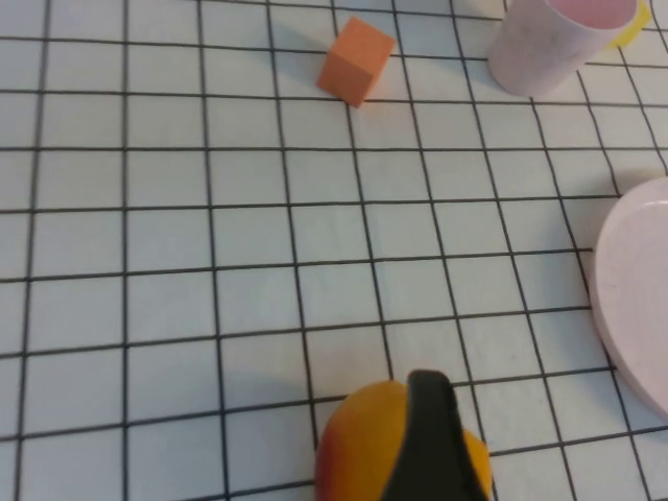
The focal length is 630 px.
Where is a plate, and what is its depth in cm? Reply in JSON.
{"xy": [629, 277], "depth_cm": 44.5}
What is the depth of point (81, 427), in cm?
33.1
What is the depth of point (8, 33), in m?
0.42
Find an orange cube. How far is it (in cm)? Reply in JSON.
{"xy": [358, 54], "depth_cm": 44.1}
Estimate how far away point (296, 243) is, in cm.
40.7
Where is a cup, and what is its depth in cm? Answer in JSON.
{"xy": [546, 37], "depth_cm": 45.2}
